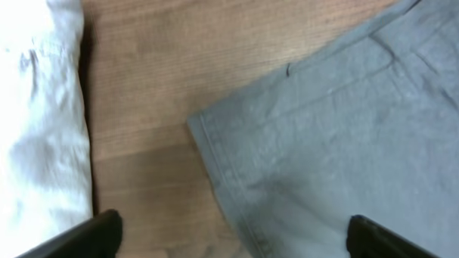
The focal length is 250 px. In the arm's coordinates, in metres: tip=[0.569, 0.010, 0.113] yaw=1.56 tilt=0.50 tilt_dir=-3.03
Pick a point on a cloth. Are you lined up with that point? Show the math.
Cloth: at (339, 141)
Going straight down, the gripper lands at: (243, 182)
Error right in the image ≈ 0.080 m
Error up in the image ≈ 0.036 m
Image right, in the arm's axes = (cos(yaw), sin(yaw)) = (cos(1.56), sin(1.56)) = (0.011, 1.000)
Image up, in the arm's axes = (-sin(yaw), cos(yaw)) = (-1.000, 0.011)
Move = error right * image right + error up * image up = 0.080 * (0.011, 1.000) + 0.036 * (-1.000, 0.011) = (-0.035, 0.080) m
Target = tip + move = (0.569, 0.010) + (-0.035, 0.080) = (0.534, 0.090) m
Distance to move = sqrt((-0.035)^2 + 0.080^2) = 0.087 m
Lined up (within 0.02 m)? 0.087 >= 0.02, so no
